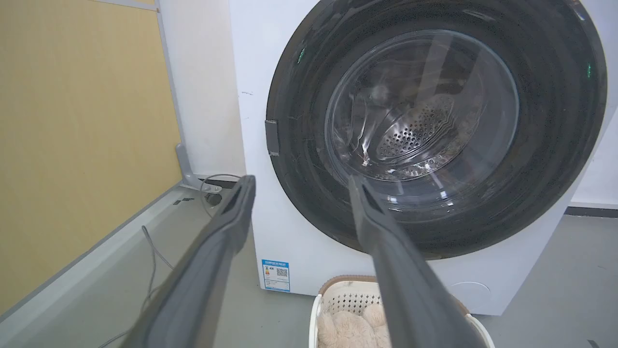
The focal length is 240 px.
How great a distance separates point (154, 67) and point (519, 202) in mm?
1115

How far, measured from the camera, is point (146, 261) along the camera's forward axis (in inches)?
30.08

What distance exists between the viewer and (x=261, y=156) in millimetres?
447

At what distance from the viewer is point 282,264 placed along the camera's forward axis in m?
0.57

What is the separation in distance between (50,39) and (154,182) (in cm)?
54.8

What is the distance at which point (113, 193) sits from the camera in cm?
76.1

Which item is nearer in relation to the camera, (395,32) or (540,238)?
(395,32)

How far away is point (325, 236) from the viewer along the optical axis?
0.51m

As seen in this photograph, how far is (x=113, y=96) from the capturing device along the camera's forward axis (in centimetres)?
71.8

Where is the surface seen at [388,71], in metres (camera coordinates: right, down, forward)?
(0.133, -0.158, 0.384)

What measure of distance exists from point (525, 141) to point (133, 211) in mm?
1102

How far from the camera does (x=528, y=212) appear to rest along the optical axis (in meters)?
0.37

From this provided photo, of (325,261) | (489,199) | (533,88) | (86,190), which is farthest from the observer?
(86,190)

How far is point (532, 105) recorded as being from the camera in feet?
1.07

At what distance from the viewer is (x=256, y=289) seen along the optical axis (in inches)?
26.19

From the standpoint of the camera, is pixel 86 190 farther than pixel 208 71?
No

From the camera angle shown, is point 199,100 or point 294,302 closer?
point 294,302

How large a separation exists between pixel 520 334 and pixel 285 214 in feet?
2.09

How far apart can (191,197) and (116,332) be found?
2.044 feet

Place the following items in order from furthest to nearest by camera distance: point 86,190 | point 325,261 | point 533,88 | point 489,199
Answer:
point 86,190
point 325,261
point 489,199
point 533,88

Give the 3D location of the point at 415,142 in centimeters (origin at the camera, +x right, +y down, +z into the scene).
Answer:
(20.3, -4.8, 44.2)

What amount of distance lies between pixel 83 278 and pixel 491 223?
42.37 inches

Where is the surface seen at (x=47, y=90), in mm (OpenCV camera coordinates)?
(-634, -190, 544)
